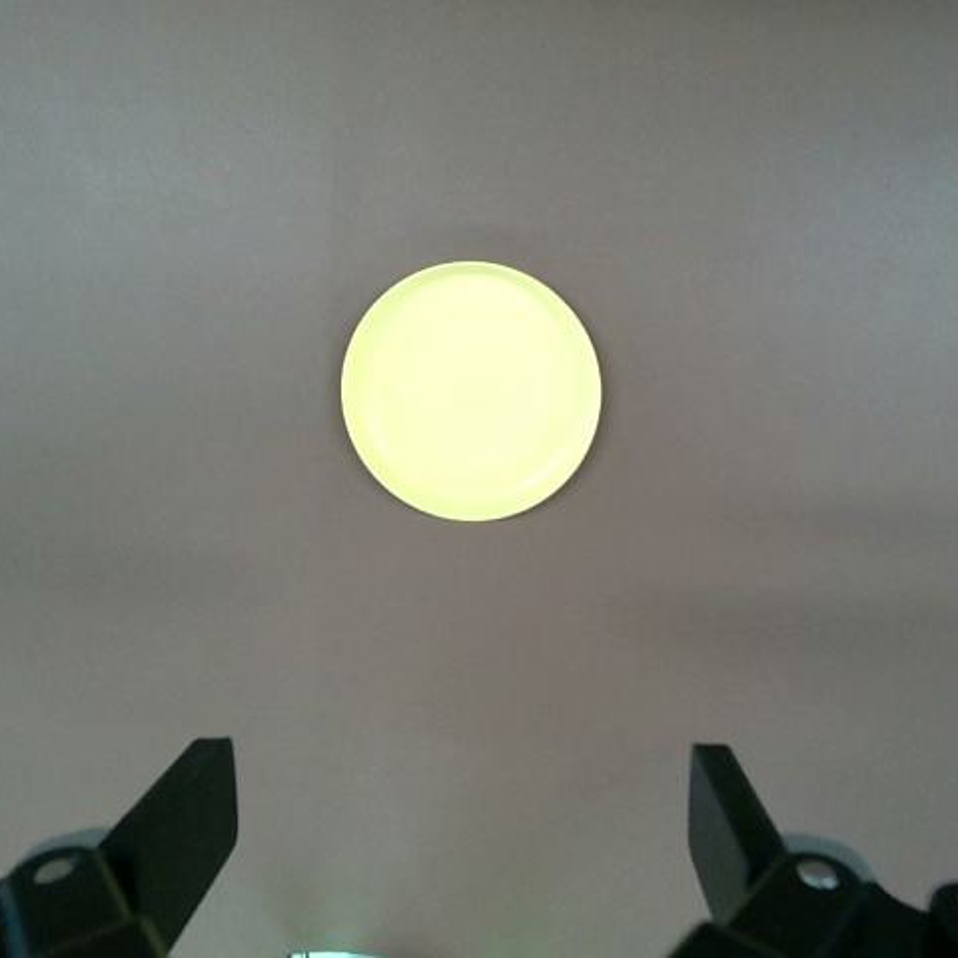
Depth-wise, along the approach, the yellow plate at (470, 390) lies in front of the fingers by 0.410 m.
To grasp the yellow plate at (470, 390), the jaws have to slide left.
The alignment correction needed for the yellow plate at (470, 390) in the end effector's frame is 0.023 m left and 0.080 m up.
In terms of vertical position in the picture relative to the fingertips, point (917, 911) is further down.
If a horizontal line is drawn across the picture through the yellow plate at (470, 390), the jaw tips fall below it.
